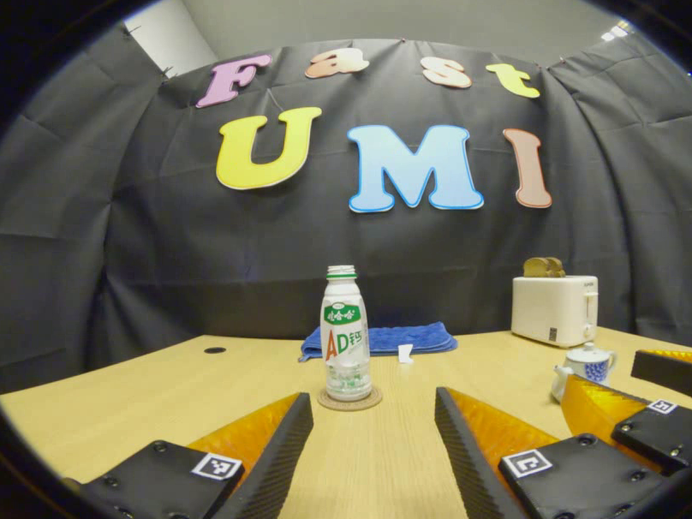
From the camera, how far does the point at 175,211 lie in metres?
0.765

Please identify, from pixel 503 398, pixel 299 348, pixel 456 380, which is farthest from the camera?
pixel 299 348

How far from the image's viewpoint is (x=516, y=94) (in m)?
0.709

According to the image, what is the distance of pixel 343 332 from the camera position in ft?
1.112

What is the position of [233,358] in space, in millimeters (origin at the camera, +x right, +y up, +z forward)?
(-269, -257, 566)

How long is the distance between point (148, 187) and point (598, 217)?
161.1 centimetres

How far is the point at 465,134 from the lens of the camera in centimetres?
70.6

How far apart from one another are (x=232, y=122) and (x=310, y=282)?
2.264 ft

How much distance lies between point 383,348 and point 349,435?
1.041 ft

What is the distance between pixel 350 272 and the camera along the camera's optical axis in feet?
1.189

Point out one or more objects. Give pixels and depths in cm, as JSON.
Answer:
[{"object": "round coaster", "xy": [359, 404], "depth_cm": 33.7}, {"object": "white bottle", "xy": [345, 334], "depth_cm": 33.9}, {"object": "teapot", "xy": [584, 366], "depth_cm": 20.3}]

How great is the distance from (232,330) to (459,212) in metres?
0.750

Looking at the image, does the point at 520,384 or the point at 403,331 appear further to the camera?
the point at 403,331

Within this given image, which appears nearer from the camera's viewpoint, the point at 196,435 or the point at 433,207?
the point at 196,435

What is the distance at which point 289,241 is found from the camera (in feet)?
2.379

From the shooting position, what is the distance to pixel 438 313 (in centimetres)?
68.6

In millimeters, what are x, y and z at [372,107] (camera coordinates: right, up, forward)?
(72, 552, 745)

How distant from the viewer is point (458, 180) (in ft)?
2.273
